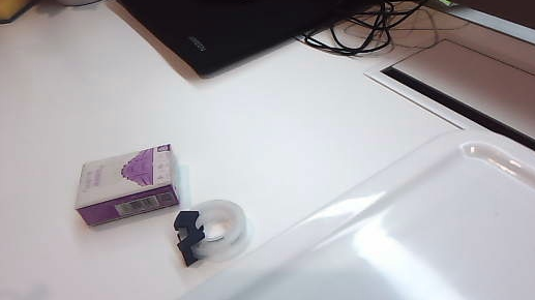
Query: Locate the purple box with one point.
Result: (126, 186)
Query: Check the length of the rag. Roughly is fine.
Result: Rag not found
